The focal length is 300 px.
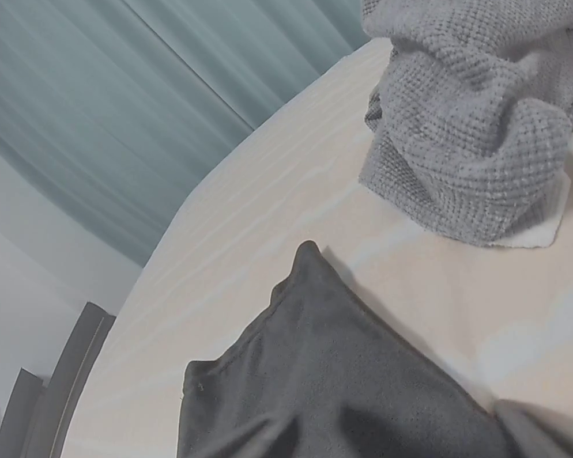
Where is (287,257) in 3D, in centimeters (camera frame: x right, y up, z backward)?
(0.0, -2.1, -22.3)

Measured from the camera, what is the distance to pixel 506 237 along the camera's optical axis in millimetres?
86

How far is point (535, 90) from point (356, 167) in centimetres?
16.1

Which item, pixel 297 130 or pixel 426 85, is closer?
pixel 426 85

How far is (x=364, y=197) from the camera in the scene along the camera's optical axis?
0.633 feet

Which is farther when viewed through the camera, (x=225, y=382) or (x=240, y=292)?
(x=240, y=292)

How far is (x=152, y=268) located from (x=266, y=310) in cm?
71.7

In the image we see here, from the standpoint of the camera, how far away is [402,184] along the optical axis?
4.64 inches

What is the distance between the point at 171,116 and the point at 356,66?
1198 mm

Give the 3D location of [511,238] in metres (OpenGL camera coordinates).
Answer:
(0.078, -0.002, -0.085)

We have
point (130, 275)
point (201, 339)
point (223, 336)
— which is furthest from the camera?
point (130, 275)

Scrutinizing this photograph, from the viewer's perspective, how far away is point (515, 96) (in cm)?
6.9

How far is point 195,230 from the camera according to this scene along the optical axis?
615 millimetres

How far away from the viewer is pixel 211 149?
5.208 feet

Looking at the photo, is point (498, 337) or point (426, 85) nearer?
point (498, 337)

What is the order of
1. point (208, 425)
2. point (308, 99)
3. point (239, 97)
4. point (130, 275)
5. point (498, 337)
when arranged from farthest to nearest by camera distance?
point (130, 275), point (239, 97), point (308, 99), point (208, 425), point (498, 337)

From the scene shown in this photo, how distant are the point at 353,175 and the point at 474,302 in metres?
0.157

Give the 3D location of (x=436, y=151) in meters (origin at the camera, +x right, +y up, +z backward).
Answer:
(0.048, 0.027, -0.088)

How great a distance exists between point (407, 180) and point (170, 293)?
43.1cm

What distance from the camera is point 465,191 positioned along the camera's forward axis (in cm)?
8.2

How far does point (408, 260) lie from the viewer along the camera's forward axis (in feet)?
0.414

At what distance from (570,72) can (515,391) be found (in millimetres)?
146

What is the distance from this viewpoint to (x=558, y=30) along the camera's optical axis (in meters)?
0.090
